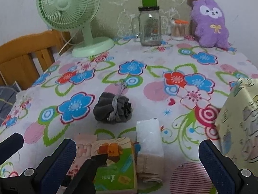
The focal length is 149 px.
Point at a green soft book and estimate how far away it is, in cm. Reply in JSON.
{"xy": [116, 165], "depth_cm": 16.2}
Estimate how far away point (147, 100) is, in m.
0.284
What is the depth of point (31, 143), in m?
0.222
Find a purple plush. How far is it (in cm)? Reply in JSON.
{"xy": [211, 21], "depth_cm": 42.9}
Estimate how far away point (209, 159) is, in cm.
9.1
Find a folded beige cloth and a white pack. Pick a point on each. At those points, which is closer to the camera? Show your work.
Folded beige cloth: pixel (150, 165), depth ≈ 17.1 cm
White pack: pixel (149, 138), depth ≈ 19.8 cm
Comparison: 17.1 < 19.8
Closer: folded beige cloth
